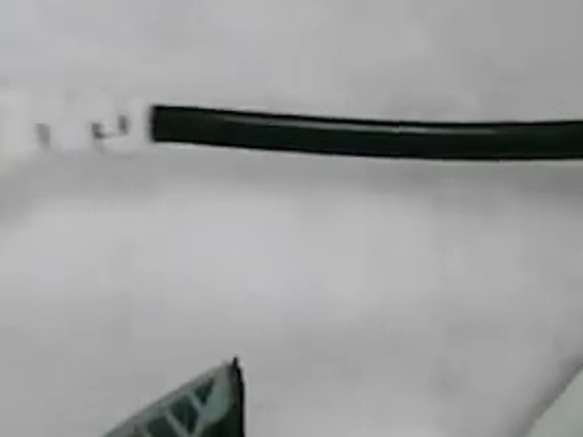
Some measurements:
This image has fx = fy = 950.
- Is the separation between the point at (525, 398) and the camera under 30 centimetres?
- Yes.
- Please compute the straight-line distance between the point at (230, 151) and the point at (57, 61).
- 2.4 centimetres.
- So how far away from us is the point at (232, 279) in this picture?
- 12.6 centimetres.
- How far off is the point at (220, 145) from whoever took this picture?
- 11.7 centimetres.
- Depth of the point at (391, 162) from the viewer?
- 12.1 centimetres.
